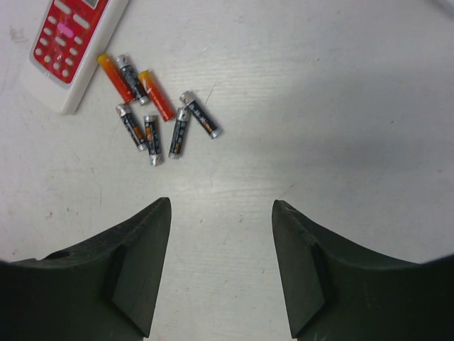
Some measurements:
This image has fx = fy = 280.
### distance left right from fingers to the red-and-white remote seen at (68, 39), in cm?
12.2 cm left or so.

